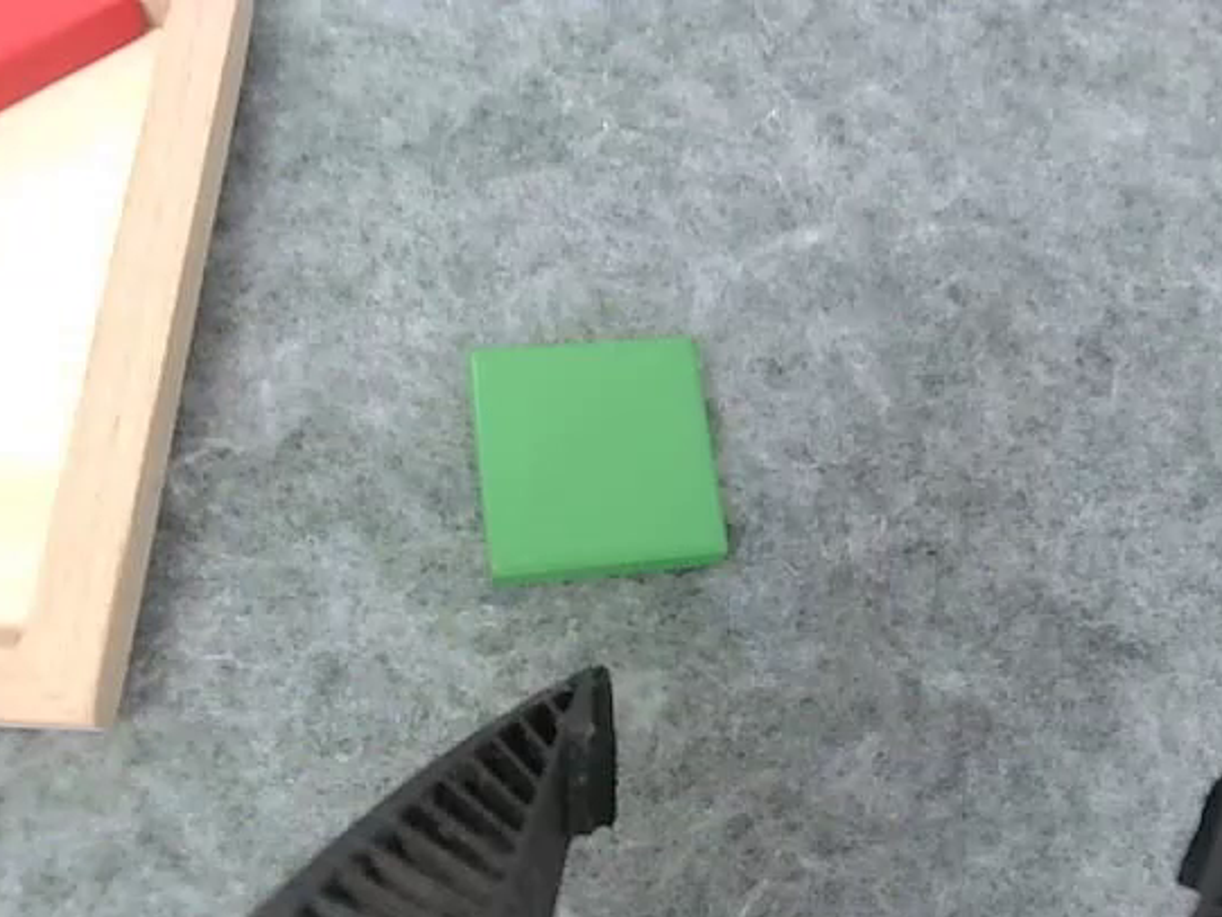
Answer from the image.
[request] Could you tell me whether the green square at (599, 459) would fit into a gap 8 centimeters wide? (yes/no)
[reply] yes
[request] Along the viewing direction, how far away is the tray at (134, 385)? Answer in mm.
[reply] 145 millimeters
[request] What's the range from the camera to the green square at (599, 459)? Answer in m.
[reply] 0.156 meters
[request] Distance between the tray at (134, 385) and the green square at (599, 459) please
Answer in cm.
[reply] 6.6 centimeters
